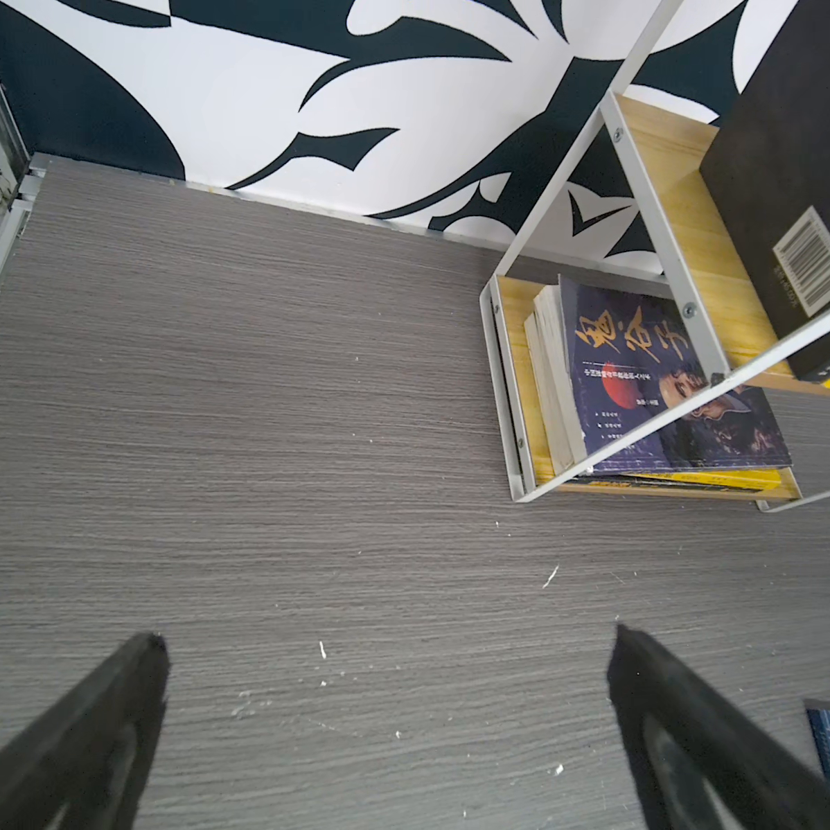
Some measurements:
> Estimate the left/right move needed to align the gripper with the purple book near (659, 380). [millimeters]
It comes to 225 millimeters to the right.
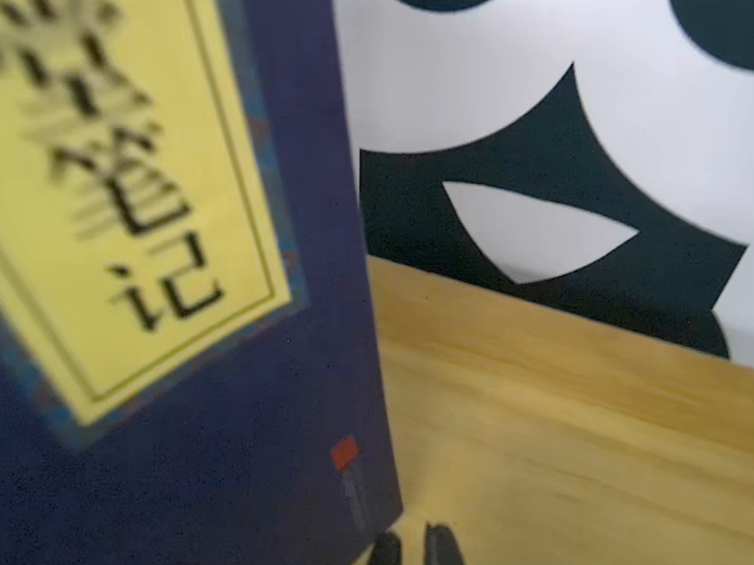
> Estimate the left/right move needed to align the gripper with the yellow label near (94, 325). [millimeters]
It comes to 42 millimeters to the left.
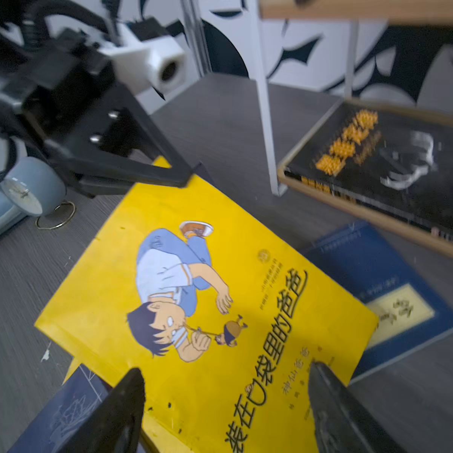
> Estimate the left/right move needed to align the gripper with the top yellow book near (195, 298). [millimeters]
It comes to 25 millimeters to the left.
